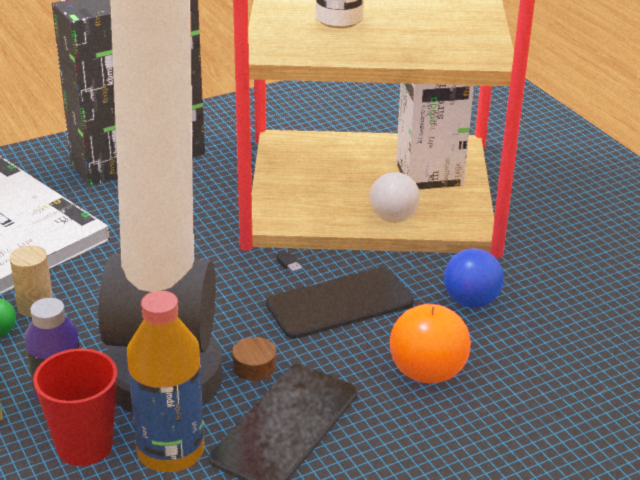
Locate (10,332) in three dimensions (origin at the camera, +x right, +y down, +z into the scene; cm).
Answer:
(-31.9, 9.5, 124.2)

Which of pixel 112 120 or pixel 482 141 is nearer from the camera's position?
pixel 112 120

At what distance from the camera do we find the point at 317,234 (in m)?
1.367

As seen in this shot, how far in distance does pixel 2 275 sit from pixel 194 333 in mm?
305

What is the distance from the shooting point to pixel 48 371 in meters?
1.078

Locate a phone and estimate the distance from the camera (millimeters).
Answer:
(338, 302), 1279 millimeters

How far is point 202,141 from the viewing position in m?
1.529

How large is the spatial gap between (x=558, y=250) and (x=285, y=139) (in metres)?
0.383

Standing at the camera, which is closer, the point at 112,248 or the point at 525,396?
the point at 525,396

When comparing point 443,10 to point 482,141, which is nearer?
point 443,10

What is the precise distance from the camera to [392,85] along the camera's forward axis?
5.595 feet

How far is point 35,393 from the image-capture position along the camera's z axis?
115.3 centimetres

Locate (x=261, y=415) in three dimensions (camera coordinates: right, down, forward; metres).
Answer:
(-0.055, 0.165, 1.135)

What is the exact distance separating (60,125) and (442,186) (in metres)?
1.987

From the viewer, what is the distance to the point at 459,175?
144.6 centimetres

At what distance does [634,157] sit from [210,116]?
1.835 feet

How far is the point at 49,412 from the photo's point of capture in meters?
1.049

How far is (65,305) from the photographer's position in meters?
1.281
